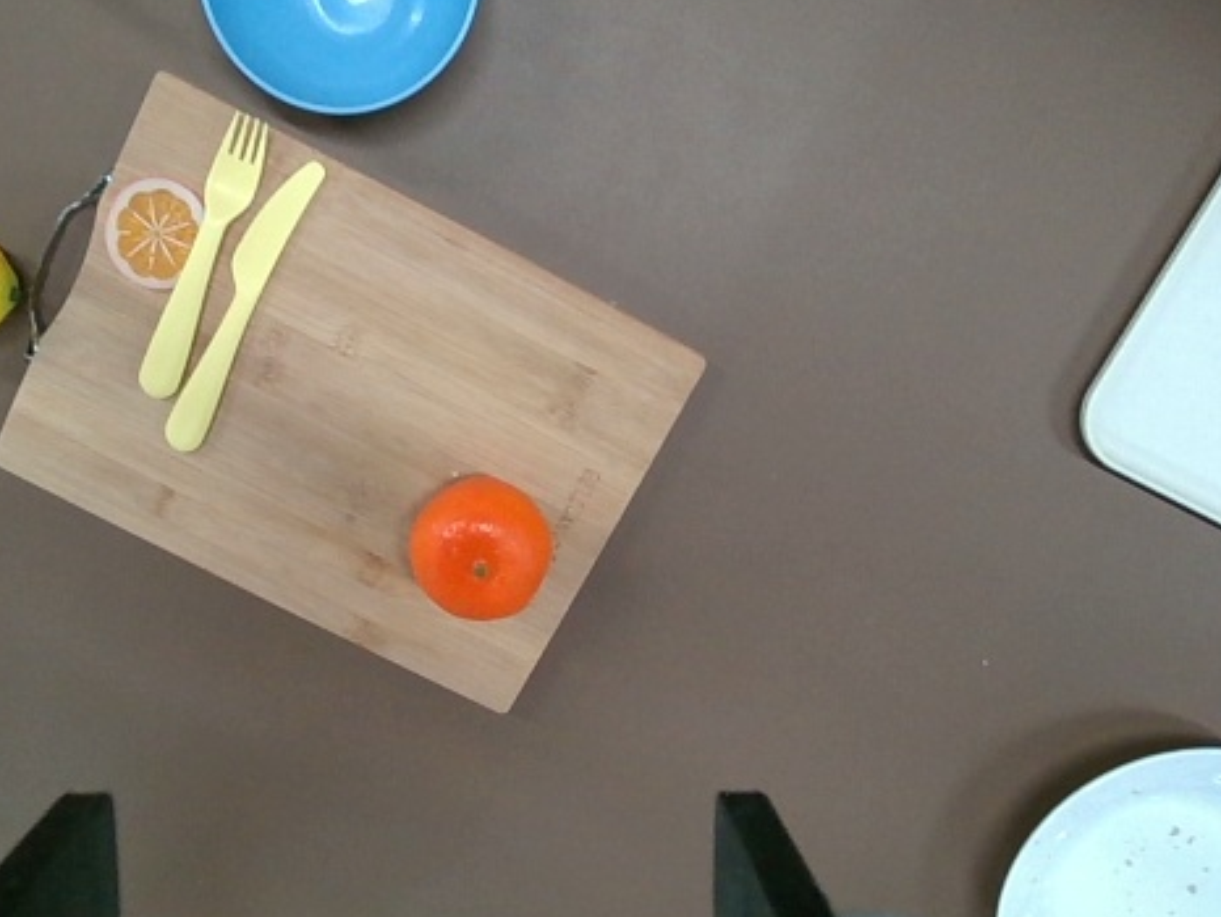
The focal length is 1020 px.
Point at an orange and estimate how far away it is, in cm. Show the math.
Location: (483, 548)
Opposite edges: (423, 510), (539, 587)
Size in the image = sqrt((539 - 423)^2 + (587 - 510)^2) = 139 px
Real size: about 7.2 cm
Distance = focal length * real size / size in the image = 1020 * 7.2 / 139 = 52.8 cm
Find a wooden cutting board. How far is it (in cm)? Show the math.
Location: (412, 355)
Opposite edges: (83, 267), (605, 540)
Size in the image = sqrt((605 - 83)^2 + (540 - 267)^2) = 589 px
Real size: about 32.2 cm
Distance = focal length * real size / size in the image = 1020 * 32.2 / 589 = 55.8 cm
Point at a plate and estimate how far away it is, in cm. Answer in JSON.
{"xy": [1164, 876], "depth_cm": 62.2}
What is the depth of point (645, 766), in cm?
61.1
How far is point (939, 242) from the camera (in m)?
0.553
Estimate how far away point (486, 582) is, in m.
0.517
